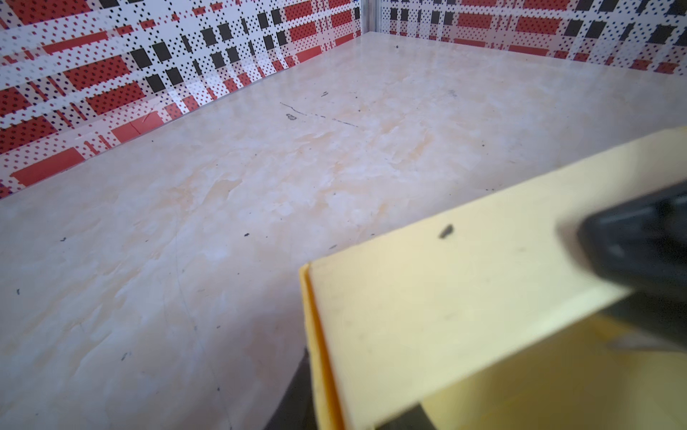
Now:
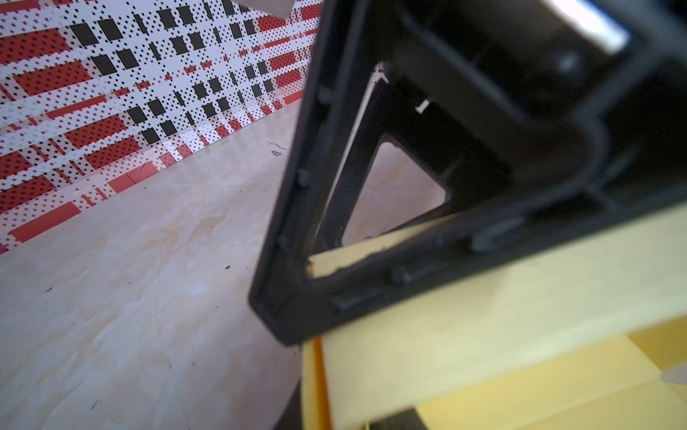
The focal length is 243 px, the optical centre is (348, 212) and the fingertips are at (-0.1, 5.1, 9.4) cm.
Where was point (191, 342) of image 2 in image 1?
[215, 306]
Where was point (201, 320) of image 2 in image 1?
[224, 285]
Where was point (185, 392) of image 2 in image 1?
[212, 353]
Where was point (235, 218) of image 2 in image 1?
[252, 184]
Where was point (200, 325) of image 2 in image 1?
[222, 291]
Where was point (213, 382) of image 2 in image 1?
[240, 346]
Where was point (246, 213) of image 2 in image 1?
[263, 180]
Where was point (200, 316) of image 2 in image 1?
[222, 282]
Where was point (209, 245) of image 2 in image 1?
[226, 210]
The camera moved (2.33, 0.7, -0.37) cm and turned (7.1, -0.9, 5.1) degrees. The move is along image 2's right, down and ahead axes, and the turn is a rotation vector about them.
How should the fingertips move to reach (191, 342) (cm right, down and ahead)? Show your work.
Same point in image 1: (215, 306)
Lens distortion: small
Corrected for the turn = (215, 306) rotated by (-7.1, 0.9, -5.1) degrees = (223, 354)
Parallax in x = 223 − 191 = 32 px
Pixels from centre = 223 − 348 = -125 px
Depth = (focal length × move right − pixels from centre × move ahead) / parallax = (243 × 2.33 − (-125) × (-0.37)) / 32 = (566.19 − 46.25) / 32 = 519.94 / 32 = 16.2 cm
Right of the camera ≈ -10.5 cm
Down from the camera ≈ 8.1 cm
From the fingertips = (right, down, depth) − fingertips = (-10.5, 8.1, 16.2) − (-0.1, 5.1, 9.4) = (-10.4, 3.0, 6.8) cm
Would closing now pinch that exact spot? no
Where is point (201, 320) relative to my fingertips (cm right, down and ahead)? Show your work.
Same point in image 1: (224, 285)
Lens distortion: small
Corrected for the turn = (224, 285) rotated by (-7.1, 0.9, -5.1) degrees = (231, 330)
Parallax in x = 231 − 201 = 30 px
Pixels from centre = 231 − 348 = -117 px
Depth = (focal length × move right − pixels from centre × move ahead) / parallax = (243 × 2.33 − (-117) × (-0.37)) / 30 = (566.19 − 43.29) / 30 = 522.9 / 30 = 17.4 cm
Right of the camera ≈ -10.6 cm
Down from the camera ≈ 7.2 cm
From the fingertips = (right, down, depth) − fingertips = (-10.6, 7.2, 17.4) − (-0.1, 5.1, 9.4) = (-10.5, 2.1, 8.0) cm
Would closing now pinch that exact spot? no
